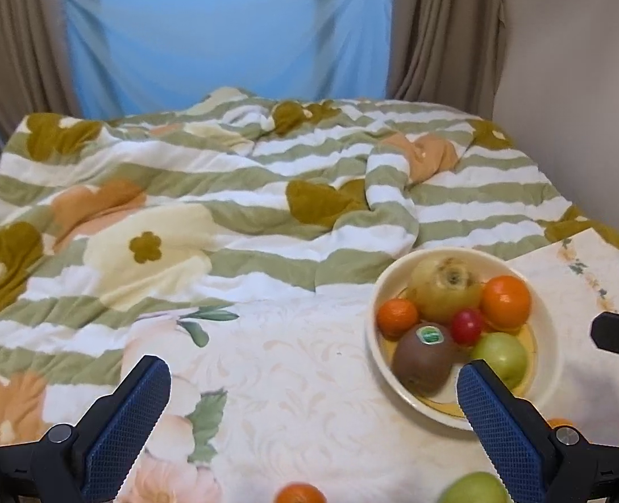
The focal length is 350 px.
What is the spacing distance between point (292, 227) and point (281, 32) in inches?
37.79

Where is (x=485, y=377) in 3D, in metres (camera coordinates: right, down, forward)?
(0.054, 0.038, 0.092)

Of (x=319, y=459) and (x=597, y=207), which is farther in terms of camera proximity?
(x=597, y=207)

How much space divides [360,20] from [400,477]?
4.927 ft

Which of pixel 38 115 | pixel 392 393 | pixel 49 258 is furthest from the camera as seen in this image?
pixel 38 115

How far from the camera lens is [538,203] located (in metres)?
0.775

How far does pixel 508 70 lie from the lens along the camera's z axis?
3.567 ft

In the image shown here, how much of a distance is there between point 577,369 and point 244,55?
1425 mm

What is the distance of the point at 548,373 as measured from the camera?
9.99 inches

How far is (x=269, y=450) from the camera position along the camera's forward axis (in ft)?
0.802

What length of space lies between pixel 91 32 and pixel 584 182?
1867 mm

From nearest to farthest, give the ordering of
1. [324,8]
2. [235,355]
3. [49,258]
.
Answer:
[235,355] → [49,258] → [324,8]

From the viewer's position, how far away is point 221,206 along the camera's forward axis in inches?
27.48

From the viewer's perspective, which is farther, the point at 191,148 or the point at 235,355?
the point at 191,148

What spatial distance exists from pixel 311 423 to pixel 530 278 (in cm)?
31.8

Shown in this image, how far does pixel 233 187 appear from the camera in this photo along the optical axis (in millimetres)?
762

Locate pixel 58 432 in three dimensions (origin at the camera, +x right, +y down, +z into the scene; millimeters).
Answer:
(-62, 44, 61)

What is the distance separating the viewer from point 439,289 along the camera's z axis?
0.944ft

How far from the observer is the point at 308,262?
635 mm

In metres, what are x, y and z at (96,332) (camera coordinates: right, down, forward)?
(-0.380, 0.141, 0.528)

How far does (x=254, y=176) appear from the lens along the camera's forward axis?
77.2cm

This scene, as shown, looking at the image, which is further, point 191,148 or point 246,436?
point 191,148

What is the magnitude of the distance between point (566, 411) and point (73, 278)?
80.5cm
